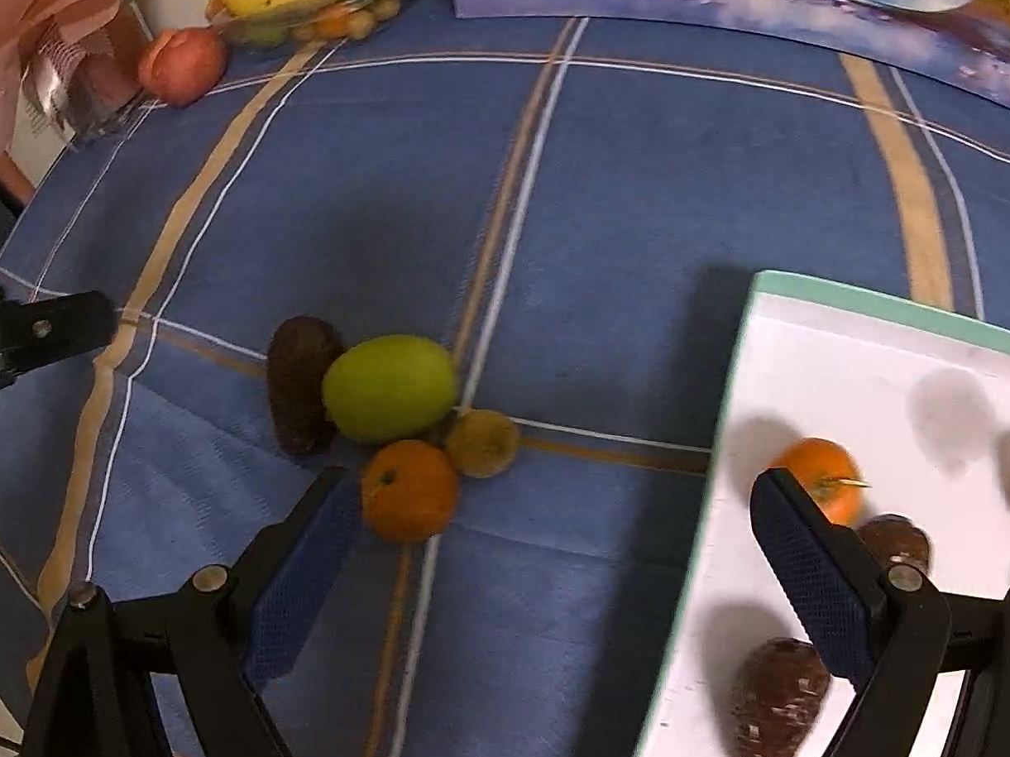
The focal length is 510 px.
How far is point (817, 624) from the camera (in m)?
0.07
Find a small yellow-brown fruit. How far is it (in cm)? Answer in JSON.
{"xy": [483, 443], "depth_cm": 17.1}
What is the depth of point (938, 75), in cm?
26.8
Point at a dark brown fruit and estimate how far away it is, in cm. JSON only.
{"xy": [299, 385], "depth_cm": 18.0}
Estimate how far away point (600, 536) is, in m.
0.17
